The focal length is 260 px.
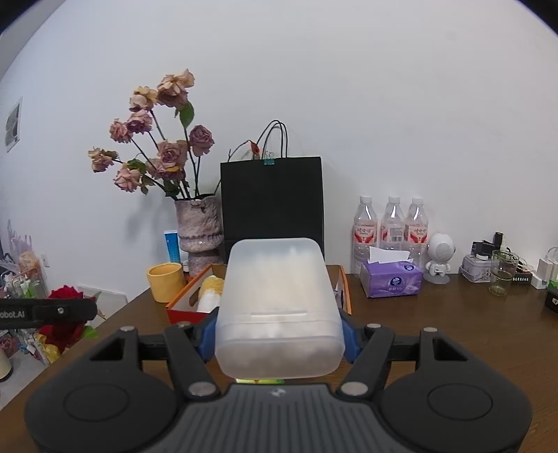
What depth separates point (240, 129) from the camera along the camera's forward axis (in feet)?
2.24

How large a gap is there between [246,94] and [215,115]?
0.378 ft

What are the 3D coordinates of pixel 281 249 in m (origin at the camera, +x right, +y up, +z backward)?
(0.001, 0.001, -0.155)

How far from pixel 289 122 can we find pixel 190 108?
0.29m

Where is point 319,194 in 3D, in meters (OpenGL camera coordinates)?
(0.092, 0.130, -0.578)

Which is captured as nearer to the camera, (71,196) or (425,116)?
(425,116)

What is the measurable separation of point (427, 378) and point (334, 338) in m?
0.05

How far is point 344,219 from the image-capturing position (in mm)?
706

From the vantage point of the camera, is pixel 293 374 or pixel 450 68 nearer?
pixel 293 374

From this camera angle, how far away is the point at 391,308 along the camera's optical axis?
52.9 cm

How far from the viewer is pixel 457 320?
0.44 meters

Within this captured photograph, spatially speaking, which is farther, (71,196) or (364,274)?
(71,196)

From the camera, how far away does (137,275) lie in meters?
0.94

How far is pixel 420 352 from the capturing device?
0.07 m

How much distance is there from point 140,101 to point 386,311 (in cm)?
74.7

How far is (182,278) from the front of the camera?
641 mm

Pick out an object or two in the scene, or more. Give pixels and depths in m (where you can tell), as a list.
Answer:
- box [181, 308]
- frosted plastic case [277, 307]: 0.116 m
- glass [502, 275]

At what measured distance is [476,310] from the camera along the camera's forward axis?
46.0 cm
